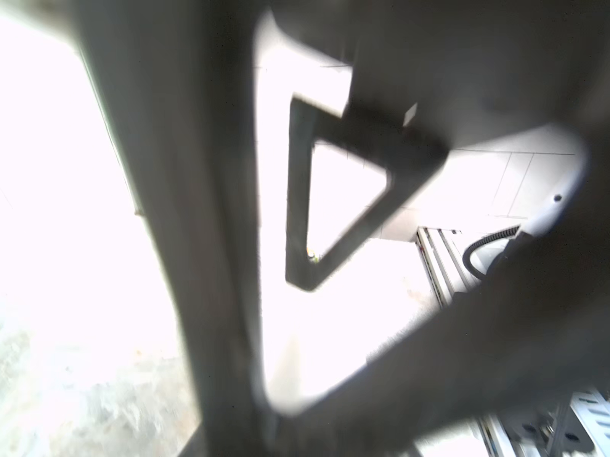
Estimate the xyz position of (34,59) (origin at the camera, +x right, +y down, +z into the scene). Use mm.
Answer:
(-496, -291, 472)

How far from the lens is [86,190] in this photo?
1.910ft

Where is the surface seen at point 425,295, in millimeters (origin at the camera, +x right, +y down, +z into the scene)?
(199, 105, 424)

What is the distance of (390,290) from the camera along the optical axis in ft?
1.417

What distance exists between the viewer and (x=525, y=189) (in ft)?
1.753

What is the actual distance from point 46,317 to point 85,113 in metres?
0.419

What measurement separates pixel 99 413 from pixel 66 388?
65 millimetres

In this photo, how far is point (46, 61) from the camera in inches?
19.29

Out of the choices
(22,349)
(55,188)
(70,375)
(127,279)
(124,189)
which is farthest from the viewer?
(124,189)

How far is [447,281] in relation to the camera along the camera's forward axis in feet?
1.415

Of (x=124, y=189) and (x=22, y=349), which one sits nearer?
(x=22, y=349)

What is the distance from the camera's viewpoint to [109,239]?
584 millimetres

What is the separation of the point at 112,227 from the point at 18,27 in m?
0.376

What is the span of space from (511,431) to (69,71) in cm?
89.2

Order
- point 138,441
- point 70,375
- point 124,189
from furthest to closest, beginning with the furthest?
point 124,189 → point 70,375 → point 138,441

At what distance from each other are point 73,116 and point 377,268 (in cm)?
69.6

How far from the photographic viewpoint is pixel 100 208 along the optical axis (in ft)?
2.019

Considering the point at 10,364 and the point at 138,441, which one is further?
the point at 10,364

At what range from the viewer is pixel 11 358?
32.2 cm

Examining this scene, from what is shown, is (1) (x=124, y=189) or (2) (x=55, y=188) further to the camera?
(1) (x=124, y=189)

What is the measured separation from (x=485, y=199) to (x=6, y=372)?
83.1 cm

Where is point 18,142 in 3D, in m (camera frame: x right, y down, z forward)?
(-0.515, -0.146, 0.455)

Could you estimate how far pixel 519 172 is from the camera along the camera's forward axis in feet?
1.720
